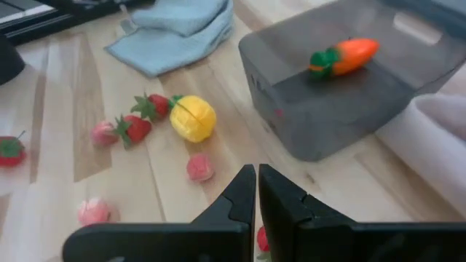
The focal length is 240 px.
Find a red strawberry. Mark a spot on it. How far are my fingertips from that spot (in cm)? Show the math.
Where the fingertips would meet: pixel (257, 172), depth ≈ 10.9 cm
Red strawberry: pixel (12, 148), depth ≈ 28.4 cm
Forward = object depth - fingertip depth = 28.4 - 10.9 = 17.5 cm
Right of the fingertips ≈ -28.0 cm
Down from the fingertips ≈ 0.0 cm
Total distance = sqrt(forward^2 + right^2 + down^2) = sqrt(17.5^2 + (-28.0)^2 + 0.0^2) = 33.0 cm
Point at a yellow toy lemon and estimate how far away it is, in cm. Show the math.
Pixel: (193, 116)
Edge pixels: (192, 95), (192, 142)
Span in pixels = 142 - 95 = 47 px
Real span ≈ 5.3 cm
Distance = focal length * real span / span in pixels = 240 * 5.3 / 47 = 27.1 cm
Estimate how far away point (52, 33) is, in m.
0.497
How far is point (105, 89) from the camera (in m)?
0.365
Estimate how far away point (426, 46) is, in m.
0.260
